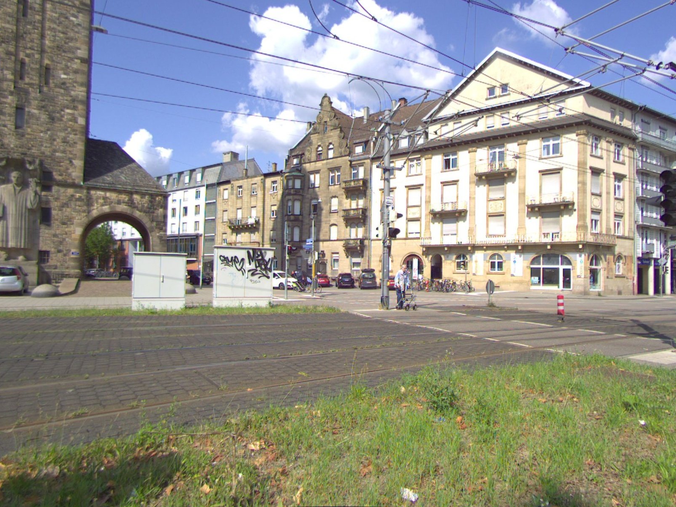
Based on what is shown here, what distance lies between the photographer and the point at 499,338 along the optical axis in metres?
8.78

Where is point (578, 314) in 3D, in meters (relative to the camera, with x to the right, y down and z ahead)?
(8.49, 2.07, 14.66)

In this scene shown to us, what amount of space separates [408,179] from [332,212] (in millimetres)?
11461

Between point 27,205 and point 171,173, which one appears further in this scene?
point 171,173

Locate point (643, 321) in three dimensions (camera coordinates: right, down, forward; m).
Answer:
(9.49, 2.03, 12.84)

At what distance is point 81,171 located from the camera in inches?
1131

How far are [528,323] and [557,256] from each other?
1253 inches

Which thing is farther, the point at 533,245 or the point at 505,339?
the point at 533,245

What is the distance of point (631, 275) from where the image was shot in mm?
42339

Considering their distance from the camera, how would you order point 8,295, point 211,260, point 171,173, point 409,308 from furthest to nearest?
point 171,173, point 8,295, point 409,308, point 211,260

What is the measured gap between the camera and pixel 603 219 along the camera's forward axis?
40.1 meters

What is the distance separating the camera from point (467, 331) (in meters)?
9.74

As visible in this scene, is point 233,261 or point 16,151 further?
point 16,151

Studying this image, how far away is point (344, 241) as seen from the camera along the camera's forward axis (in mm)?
52702

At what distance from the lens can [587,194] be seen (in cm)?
3888

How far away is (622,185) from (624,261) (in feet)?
24.3

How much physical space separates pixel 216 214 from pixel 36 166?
1683 inches

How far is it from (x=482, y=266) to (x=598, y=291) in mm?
10582

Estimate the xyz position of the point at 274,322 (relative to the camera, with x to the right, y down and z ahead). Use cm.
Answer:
(-162, 170, 1070)

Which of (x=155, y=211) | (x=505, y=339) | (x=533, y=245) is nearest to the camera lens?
(x=505, y=339)

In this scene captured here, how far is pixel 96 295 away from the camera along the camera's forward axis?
21831 millimetres

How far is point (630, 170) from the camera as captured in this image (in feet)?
140

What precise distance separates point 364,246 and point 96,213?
97.3 ft
